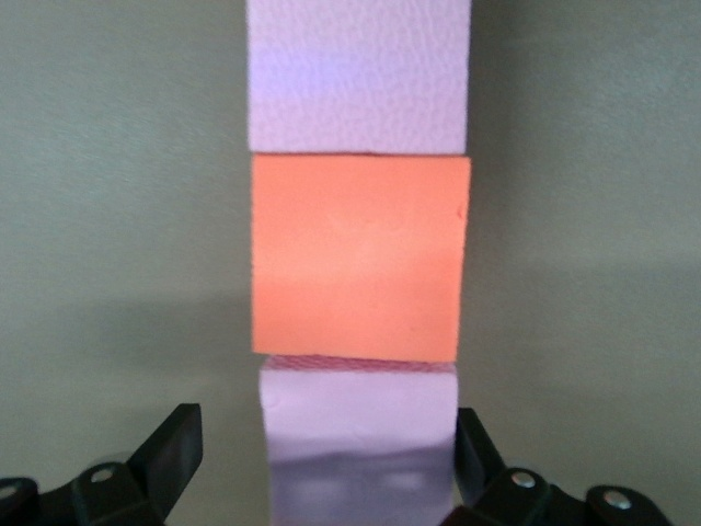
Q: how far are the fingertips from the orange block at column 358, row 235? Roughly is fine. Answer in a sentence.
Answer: Measured from the fingertips, the orange block at column 358, row 235 is 0.08 m away.
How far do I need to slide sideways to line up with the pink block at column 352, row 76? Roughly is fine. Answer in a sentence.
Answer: Laterally, the pink block at column 352, row 76 lies away from the gripper tips by 0.01 m right.
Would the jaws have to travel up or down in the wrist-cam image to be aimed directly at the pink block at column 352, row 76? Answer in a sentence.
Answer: From the wrist cam's viewpoint, getting the tool on the pink block at column 352, row 76 means going up.
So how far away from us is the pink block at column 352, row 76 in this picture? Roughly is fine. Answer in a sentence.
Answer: The z-distance from the camera to the pink block at column 352, row 76 is 0.11 m.
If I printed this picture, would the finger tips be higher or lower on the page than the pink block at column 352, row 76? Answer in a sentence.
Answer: In the picture, the finger tips appear lower than the pink block at column 352, row 76.
